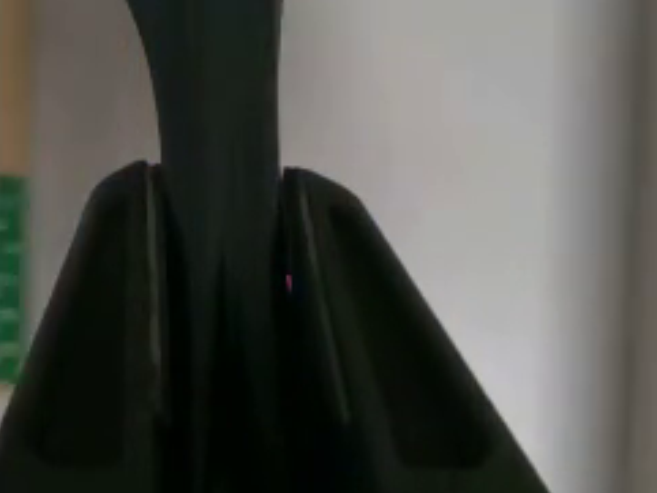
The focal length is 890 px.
Query: How much distance separates the camera from the chopsticks at pixel (6, 140)? In centimeters, please. Number only.
Result: 30.5
Query: depth from camera for the spot at pixel (655, 401)
In centimeters, please. Number only.
Result: 33.8
Query: What distance separates the spot at pixel (612, 243) from the camera? In centimeters, please. Number only.
Result: 35.9
Query: From the camera, how far is the spot at pixel (612, 72)? In centimeters, please. Number only.
Result: 35.5
